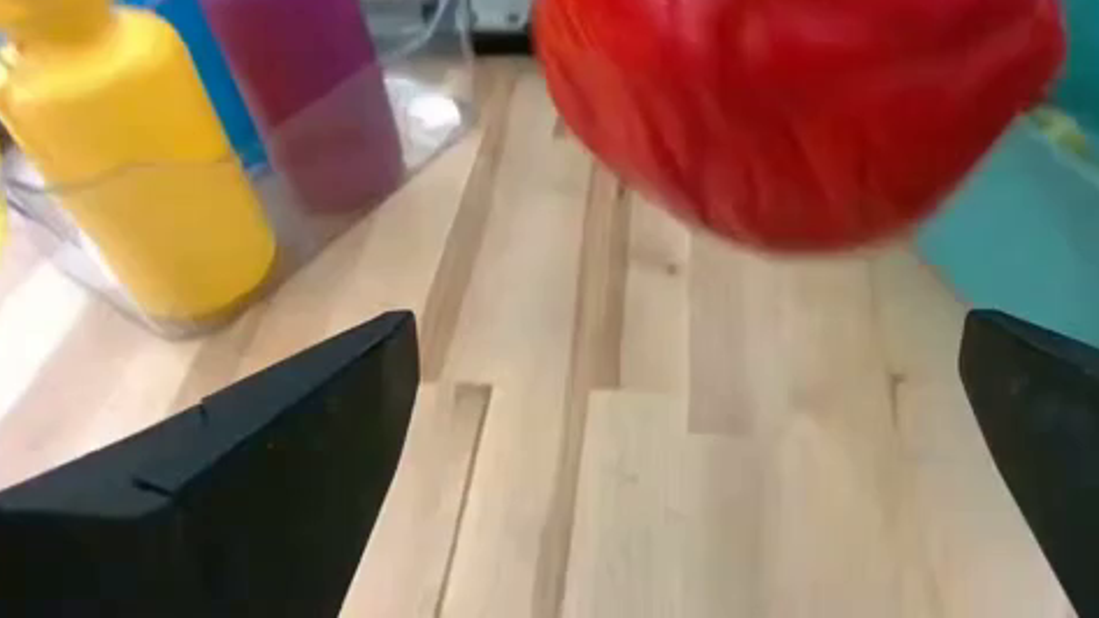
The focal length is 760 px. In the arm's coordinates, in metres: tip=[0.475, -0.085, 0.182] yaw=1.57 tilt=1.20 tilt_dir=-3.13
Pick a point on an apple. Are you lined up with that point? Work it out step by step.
Apple: pixel (793, 15)
Going straight down, the gripper lands: below the image
Error right in the image: about 0.012 m
Error up in the image: about 0.016 m
Image right, in the arm's axes = (cos(yaw), sin(yaw)) = (cos(1.57), sin(1.57)) = (0.001, 1.000)
Image up, in the arm's axes = (-sin(yaw), cos(yaw)) = (-1.000, 0.001)
Move = error right * image right + error up * image up = 0.012 * (0.001, 1.000) + 0.016 * (-1.000, 0.001) = (-0.016, 0.012) m
Target = tip + move = (0.475, -0.085) + (-0.016, 0.012) = (0.459, -0.073) m
Distance to move = sqrt((-0.016)^2 + 0.012^2) = 0.02000 m
Lined up (within 0.02 m)? 0.02000 >= 0.02, so no
